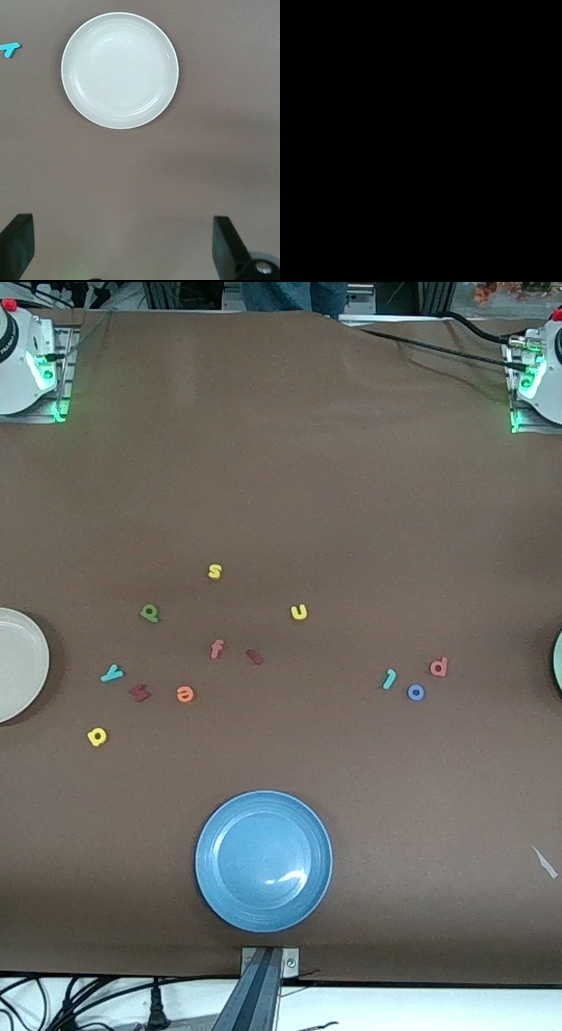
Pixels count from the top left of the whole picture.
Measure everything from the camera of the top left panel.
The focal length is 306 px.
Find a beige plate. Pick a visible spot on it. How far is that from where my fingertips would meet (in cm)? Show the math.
Where the fingertips would meet: at (126, 222), depth ≈ 16.4 cm
Beige plate: at (120, 70), depth ≈ 53.6 cm
Forward = object depth - fingertip depth = 53.6 - 16.4 = 37.2 cm
Right of the fingertips ≈ -3.5 cm
Down from the fingertips ≈ -13.2 cm
Straight-line distance = sqrt(forward^2 + right^2 + down^2) = sqrt(37.2^2 + (-3.5)^2 + (-13.2)^2) = 39.6 cm
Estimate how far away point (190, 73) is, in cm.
54.6
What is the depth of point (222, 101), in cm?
56.0
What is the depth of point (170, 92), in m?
0.534
